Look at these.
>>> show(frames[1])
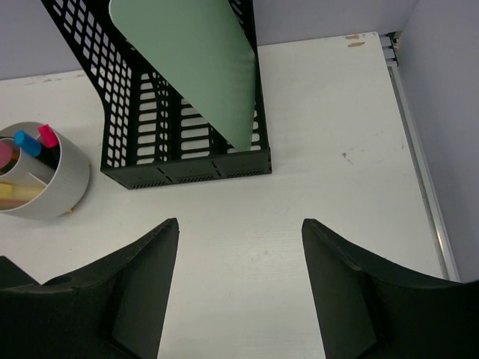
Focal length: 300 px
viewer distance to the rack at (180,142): 525 mm.
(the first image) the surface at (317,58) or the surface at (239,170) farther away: The surface at (317,58).
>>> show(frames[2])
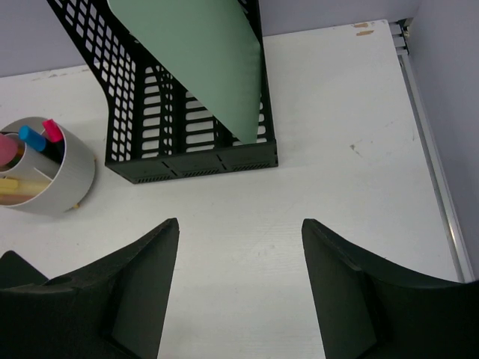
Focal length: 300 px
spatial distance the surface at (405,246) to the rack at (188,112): 413 mm.
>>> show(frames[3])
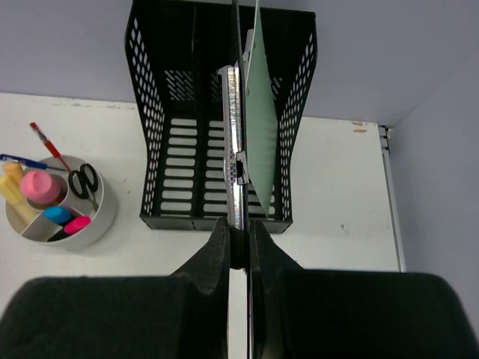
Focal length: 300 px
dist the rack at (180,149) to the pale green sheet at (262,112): 206 mm.
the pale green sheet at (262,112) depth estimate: 495 mm.
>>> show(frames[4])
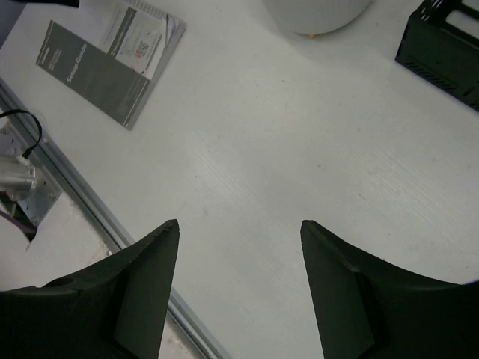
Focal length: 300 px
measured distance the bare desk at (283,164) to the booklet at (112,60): 334 mm.
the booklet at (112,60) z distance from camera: 477 mm.
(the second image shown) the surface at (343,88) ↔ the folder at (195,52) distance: 291 mm.
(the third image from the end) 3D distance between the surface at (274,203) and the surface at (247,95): 174 mm.
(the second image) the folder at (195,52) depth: 331 mm.
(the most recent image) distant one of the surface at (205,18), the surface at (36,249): The surface at (36,249).
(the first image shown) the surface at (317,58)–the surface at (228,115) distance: 249 mm.
